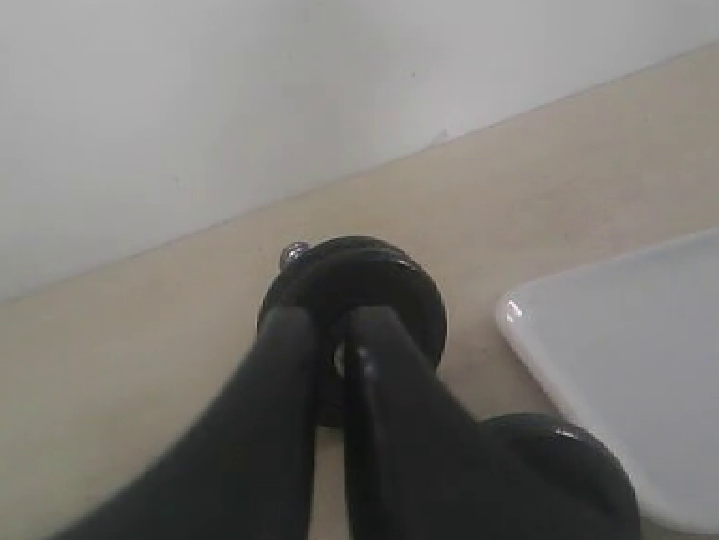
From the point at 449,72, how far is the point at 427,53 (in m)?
0.03

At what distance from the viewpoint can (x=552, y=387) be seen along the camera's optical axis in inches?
17.27

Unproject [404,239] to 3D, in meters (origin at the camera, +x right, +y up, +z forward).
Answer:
(0.029, 0.020, 0.592)

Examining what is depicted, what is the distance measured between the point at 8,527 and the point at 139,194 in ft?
0.91

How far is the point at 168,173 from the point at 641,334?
35.1 cm

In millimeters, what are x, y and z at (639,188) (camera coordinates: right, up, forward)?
(175, 52, 584)

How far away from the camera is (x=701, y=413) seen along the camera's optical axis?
1.340ft

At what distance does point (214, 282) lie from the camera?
1.959ft

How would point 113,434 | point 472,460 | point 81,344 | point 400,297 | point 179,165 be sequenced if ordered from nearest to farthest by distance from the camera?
1. point 472,460
2. point 400,297
3. point 113,434
4. point 81,344
5. point 179,165

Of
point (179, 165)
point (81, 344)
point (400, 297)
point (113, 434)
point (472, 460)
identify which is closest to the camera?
point (472, 460)

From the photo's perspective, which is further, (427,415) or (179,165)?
(179,165)

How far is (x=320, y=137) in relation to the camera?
68.2 cm

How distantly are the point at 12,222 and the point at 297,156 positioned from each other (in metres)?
0.21

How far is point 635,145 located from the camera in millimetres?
637

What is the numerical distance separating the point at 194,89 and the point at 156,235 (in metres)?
0.11

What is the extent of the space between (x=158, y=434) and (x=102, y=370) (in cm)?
8.1

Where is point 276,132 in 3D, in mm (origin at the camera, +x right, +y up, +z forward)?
(-61, 101, 669)

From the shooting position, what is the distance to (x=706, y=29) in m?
0.75

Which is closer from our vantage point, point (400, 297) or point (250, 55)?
point (400, 297)

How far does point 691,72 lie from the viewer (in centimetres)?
72.5

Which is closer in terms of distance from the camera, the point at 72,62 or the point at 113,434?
the point at 113,434

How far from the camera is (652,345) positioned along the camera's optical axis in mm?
451

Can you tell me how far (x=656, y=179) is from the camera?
58.9cm
